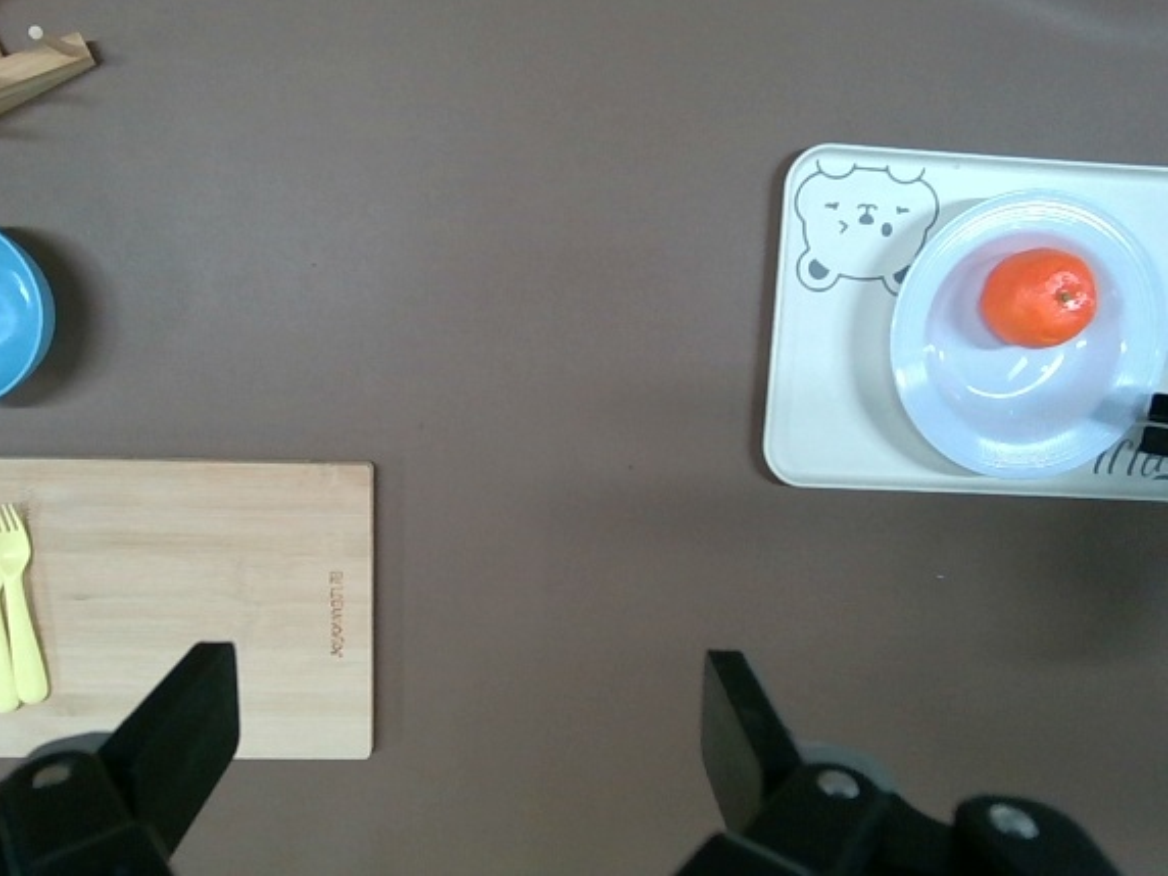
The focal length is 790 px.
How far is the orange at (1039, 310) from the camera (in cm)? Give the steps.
Physical span ~ 7.2 cm
Edge pixels: (1039, 250), (1039, 346)
Apparent span = 346 - 250 = 96 px
Depth = focal length * physical span / apparent span = 790 * 7.2 / 96 = 59.2 cm
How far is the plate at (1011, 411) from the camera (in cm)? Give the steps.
Physical span ~ 22.5 cm
Edge pixels: (1027, 192), (1027, 476)
Apparent span = 476 - 192 = 284 px
Depth = focal length * physical span / apparent span = 790 * 22.5 / 284 = 62.6 cm
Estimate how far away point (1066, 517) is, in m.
0.648
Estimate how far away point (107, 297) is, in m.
0.595
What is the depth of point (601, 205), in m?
0.607
